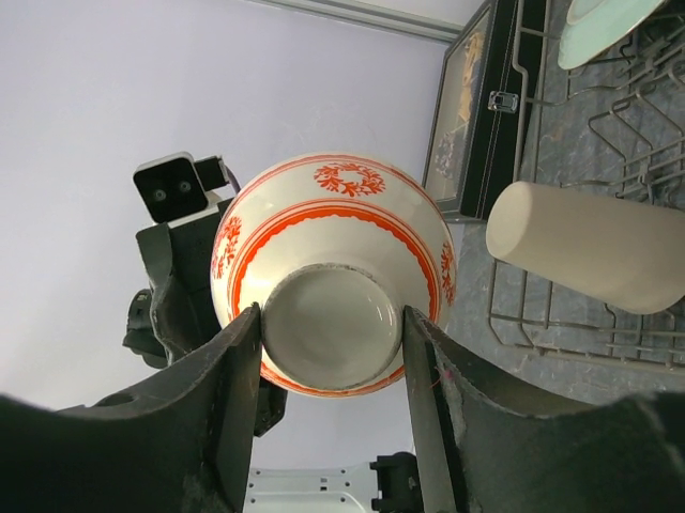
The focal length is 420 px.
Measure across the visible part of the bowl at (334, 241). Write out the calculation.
Real span: about 10.1 cm
Opposite edges: (211, 275), (455, 275)
Apparent span = 455 - 211 = 244 px
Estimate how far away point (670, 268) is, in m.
0.29
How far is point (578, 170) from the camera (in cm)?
46.8
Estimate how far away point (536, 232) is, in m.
0.29
